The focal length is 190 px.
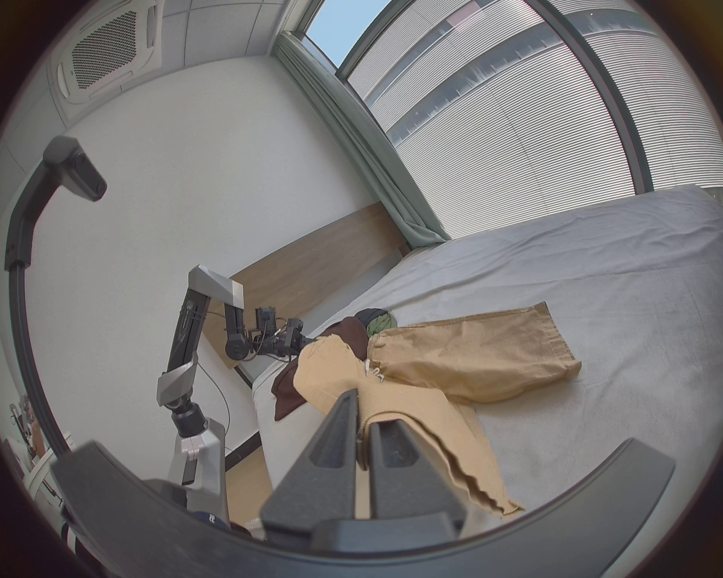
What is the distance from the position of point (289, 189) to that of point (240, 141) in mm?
496

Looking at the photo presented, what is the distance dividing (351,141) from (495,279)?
137.4 centimetres

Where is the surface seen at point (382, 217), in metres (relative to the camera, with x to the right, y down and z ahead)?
(0.170, -0.564, 1.456)

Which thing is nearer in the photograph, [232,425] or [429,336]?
[429,336]

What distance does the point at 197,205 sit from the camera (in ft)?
2.791

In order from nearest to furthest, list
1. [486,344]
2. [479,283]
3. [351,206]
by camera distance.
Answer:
[486,344] < [479,283] < [351,206]

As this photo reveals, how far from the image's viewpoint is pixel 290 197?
114.2 cm

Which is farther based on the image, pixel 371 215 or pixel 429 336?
pixel 371 215

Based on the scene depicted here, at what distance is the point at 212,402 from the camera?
818mm

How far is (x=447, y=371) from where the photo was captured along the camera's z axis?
339 millimetres

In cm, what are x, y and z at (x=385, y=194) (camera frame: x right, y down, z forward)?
(18.7, -69.5, 132.7)

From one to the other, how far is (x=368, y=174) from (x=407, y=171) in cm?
29.3

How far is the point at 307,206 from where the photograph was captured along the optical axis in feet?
3.929

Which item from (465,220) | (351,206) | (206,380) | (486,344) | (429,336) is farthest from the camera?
(351,206)

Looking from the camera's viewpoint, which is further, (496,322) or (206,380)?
(206,380)

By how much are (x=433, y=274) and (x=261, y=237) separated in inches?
37.72

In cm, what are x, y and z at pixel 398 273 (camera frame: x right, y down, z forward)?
(23.6, -10.1, 118.3)

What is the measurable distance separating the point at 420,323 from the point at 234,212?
1131 mm

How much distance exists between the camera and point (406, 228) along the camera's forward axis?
136.6 centimetres

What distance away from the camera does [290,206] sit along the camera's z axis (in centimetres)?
114.0

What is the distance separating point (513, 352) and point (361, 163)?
1.461 m

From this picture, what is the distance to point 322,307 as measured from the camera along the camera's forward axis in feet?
3.796

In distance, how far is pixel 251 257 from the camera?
1.008 metres
